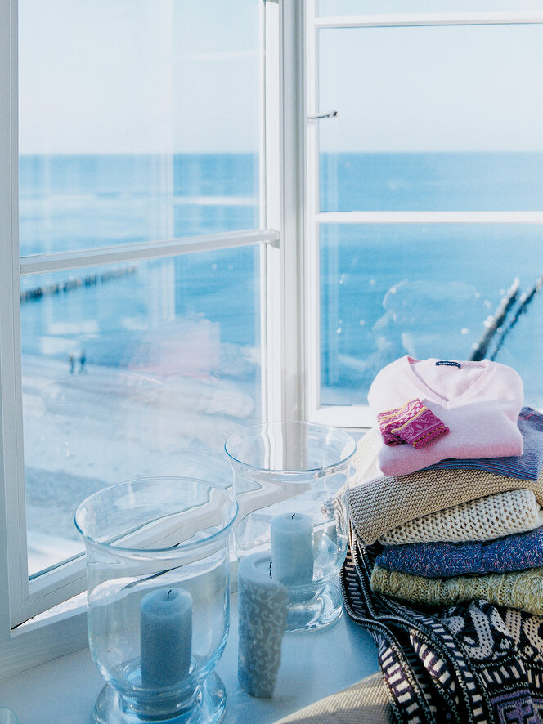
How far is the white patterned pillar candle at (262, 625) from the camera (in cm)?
100.6
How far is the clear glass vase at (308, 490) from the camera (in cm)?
121.8
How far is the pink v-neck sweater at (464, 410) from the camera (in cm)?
130.5
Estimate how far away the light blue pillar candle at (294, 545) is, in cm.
115.8
